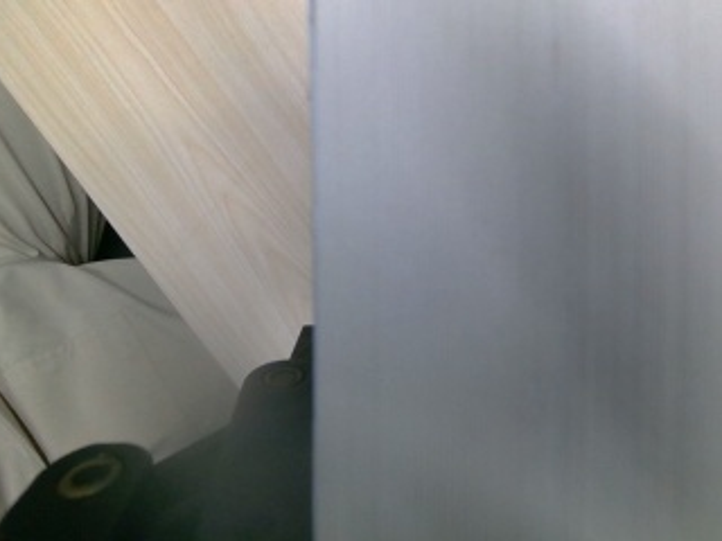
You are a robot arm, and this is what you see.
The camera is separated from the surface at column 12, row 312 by 39.1cm.
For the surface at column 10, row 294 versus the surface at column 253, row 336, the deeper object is the surface at column 10, row 294.
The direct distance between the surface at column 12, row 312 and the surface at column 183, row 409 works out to 14.6cm.
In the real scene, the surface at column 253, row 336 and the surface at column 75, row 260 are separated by 26.1cm, point to point.
